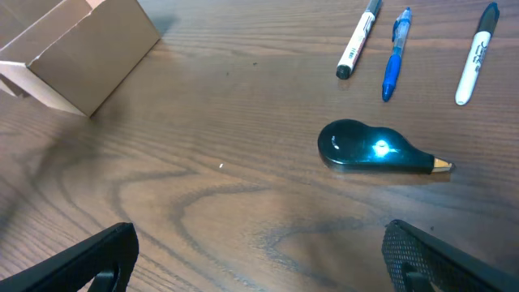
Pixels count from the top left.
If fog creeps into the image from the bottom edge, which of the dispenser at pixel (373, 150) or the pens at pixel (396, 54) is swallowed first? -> The dispenser.
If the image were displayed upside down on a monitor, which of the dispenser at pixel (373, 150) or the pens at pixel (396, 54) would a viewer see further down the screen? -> The pens.
